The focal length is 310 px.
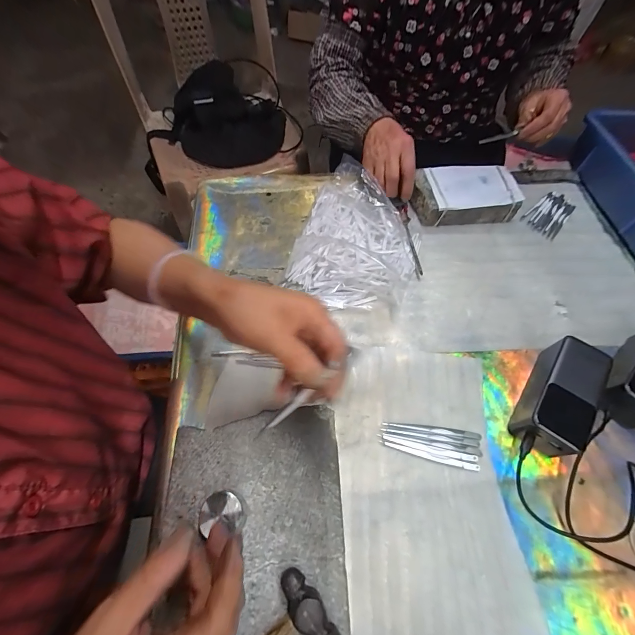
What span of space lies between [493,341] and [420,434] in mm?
168

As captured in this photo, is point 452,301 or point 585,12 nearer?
point 452,301

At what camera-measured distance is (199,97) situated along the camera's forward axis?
2.463 ft

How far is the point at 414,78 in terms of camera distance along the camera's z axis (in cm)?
59.6

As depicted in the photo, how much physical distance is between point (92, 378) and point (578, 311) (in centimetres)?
61.1

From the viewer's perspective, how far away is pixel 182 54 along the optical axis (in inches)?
33.18

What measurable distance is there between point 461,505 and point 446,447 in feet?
0.18

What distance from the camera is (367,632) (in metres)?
0.28

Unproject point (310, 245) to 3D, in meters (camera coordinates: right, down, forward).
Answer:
(-0.010, -0.104, 0.450)

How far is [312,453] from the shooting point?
28.9cm

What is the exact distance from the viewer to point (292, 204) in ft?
1.73

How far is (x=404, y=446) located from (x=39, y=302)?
37.1cm

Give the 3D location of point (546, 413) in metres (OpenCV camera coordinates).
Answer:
(0.270, 0.114, 0.367)

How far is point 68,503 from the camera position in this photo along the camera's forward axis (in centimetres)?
23.7

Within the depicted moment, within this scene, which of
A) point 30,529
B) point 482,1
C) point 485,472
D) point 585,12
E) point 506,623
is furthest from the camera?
point 585,12

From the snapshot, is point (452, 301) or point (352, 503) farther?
point (452, 301)

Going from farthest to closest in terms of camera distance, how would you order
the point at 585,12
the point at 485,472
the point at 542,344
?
the point at 585,12
the point at 542,344
the point at 485,472

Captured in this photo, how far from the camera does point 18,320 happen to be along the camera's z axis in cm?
24.5

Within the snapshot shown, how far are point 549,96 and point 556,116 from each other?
33 millimetres

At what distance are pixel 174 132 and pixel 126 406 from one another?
79.1 centimetres

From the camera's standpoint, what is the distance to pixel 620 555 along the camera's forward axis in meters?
0.31

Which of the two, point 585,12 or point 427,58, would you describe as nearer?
point 427,58

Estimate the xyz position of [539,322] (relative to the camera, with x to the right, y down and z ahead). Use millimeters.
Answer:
(307, 7, 430)
